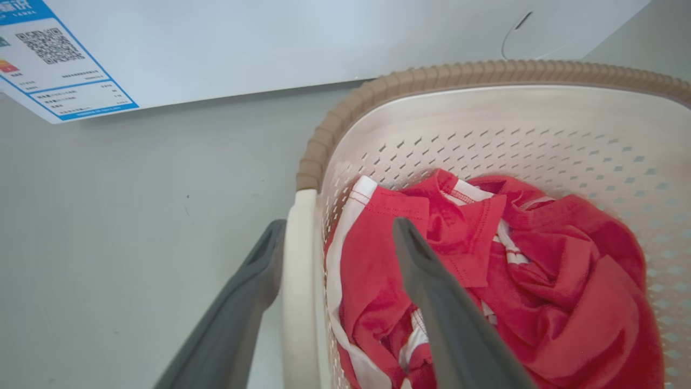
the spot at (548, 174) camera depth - 20.9 centimetres.
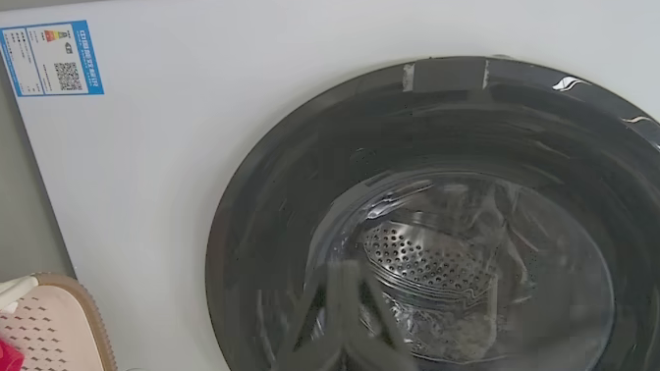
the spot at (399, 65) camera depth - 41.0 centimetres.
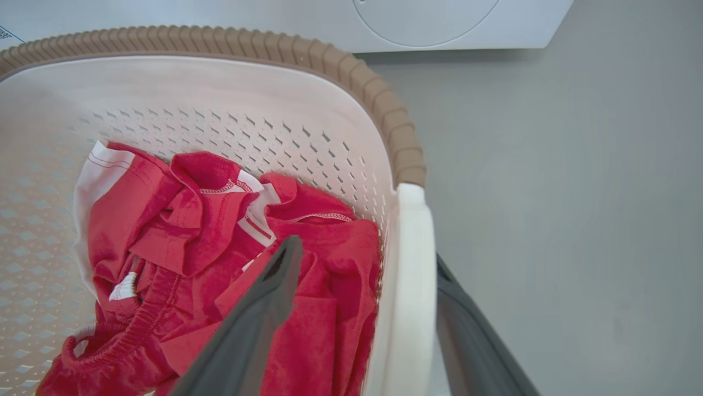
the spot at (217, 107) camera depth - 14.0 centimetres.
